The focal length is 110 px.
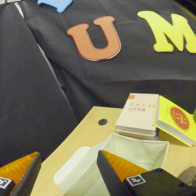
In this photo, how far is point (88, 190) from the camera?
0.971 feet

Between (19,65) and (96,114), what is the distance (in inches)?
27.94

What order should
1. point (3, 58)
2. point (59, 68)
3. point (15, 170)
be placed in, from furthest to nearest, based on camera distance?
1. point (59, 68)
2. point (3, 58)
3. point (15, 170)

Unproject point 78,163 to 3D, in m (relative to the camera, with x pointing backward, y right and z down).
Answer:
(-0.423, -0.067, 0.329)

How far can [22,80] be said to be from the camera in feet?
2.338

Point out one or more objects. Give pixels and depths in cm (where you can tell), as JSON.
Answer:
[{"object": "yellow book", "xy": [175, 121]}, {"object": "storage box", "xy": [92, 182], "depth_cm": 31.2}, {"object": "brownish shoe", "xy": [187, 174]}]

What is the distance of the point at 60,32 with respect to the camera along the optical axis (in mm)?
685

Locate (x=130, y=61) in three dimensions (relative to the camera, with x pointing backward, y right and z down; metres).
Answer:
(-0.634, 0.205, -0.247)

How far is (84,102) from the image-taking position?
3.122 feet

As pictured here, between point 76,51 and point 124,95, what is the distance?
0.481 metres

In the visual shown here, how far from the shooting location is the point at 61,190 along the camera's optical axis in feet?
0.961

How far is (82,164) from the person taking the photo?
0.409 metres

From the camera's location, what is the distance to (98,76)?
77.7 centimetres

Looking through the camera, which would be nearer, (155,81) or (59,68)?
(155,81)

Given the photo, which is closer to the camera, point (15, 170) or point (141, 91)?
point (15, 170)

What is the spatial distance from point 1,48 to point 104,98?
0.932 metres

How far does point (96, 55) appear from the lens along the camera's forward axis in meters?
0.702

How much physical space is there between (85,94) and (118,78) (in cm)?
33.2
